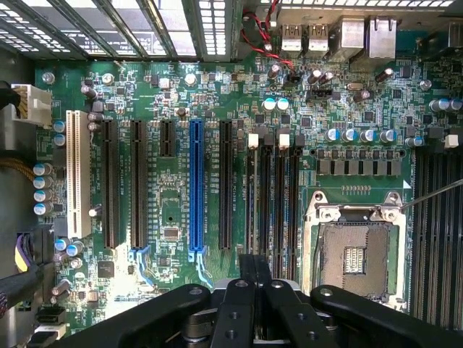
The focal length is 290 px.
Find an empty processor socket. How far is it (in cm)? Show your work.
Location: (354, 257)
Endpoints: (304, 248), (403, 250)
Span in the image = √((403 - 304)² + (250 - 248)²) = 99 px
Actual span ≈ 7.4 cm
Distance = focal length · actual span / span in the image = 290 · 7.4 / 99 = 21.7 cm
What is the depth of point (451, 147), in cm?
19.2
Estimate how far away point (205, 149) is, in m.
0.205
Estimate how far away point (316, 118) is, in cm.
20.5
